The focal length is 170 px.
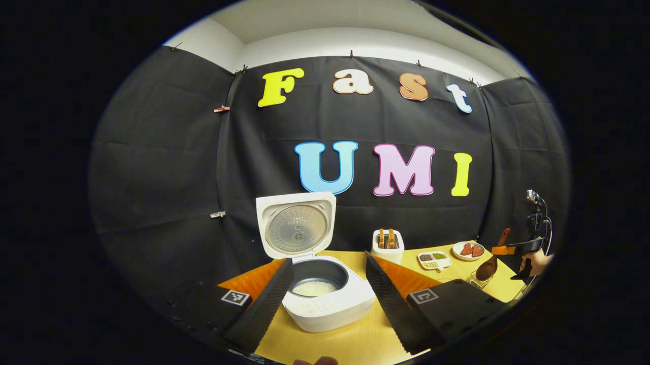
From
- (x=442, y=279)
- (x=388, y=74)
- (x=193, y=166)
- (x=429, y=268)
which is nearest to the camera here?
(x=442, y=279)

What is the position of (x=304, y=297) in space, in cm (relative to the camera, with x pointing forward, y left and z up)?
(30.3, 5.1, -31.4)

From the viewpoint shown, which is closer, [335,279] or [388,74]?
[335,279]

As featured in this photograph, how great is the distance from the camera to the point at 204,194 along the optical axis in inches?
28.20

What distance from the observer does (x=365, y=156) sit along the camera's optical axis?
797 mm

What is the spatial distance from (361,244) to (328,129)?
0.731 m

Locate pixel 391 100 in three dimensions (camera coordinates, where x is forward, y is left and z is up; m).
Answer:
(0.747, -0.368, 0.537)

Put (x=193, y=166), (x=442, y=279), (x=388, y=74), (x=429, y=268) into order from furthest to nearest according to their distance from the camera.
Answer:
1. (x=388, y=74)
2. (x=193, y=166)
3. (x=429, y=268)
4. (x=442, y=279)

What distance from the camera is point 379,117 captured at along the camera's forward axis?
30.29 inches

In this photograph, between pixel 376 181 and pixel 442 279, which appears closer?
pixel 442 279

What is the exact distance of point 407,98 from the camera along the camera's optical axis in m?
0.732

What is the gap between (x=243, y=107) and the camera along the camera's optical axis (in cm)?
81.6

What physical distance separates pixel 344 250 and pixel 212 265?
800mm

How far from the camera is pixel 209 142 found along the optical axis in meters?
0.739

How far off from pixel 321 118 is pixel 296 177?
1.242 ft

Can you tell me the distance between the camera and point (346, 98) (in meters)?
0.775

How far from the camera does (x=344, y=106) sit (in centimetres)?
78.1

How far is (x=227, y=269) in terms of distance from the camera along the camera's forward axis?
76.5 cm

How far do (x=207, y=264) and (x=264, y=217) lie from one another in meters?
0.696

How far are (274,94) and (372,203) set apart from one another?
909 millimetres

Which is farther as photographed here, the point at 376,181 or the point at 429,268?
the point at 376,181

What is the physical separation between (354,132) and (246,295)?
0.843 metres

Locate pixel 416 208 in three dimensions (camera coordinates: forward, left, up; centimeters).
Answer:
(78.6, -49.6, -14.9)
